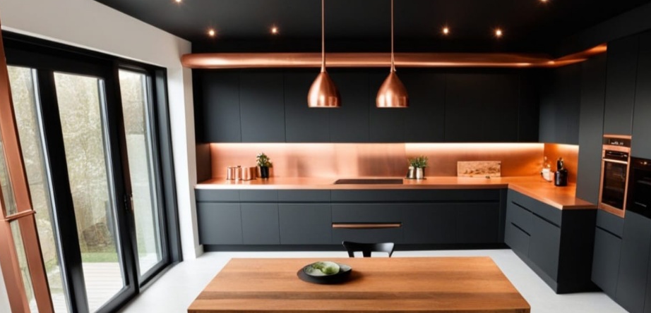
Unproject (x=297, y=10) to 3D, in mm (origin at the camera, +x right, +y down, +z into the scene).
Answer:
(-245, -1295, 3144)

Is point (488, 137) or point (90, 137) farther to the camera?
point (488, 137)

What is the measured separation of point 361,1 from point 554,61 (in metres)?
2.59

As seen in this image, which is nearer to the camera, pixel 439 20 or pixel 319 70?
pixel 439 20

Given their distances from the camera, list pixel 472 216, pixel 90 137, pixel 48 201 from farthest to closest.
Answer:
1. pixel 472 216
2. pixel 90 137
3. pixel 48 201

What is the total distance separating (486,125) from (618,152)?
1665mm

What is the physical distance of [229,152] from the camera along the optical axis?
5.07m

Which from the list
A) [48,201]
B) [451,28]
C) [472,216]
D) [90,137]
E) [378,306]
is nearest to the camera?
[378,306]

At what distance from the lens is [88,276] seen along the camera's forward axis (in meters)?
3.08

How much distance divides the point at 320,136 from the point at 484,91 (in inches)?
87.1

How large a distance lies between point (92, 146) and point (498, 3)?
3.64 m

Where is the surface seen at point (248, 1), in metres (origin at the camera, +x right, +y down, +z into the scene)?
(-0.62, -1.27, 2.91)

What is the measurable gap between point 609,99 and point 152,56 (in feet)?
14.4

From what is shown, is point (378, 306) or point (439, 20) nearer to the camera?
point (378, 306)

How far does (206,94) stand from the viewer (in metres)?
4.65

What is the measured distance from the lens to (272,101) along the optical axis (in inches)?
182

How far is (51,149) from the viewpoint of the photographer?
2.61 metres

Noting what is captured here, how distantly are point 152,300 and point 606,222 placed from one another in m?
4.32

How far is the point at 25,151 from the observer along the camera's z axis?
2.42 meters

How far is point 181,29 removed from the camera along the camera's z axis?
12.6ft

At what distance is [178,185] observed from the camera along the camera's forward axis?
14.3 ft

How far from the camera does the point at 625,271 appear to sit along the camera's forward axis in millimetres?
2956

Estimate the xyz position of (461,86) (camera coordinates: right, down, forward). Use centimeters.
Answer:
(176, -91, 457)
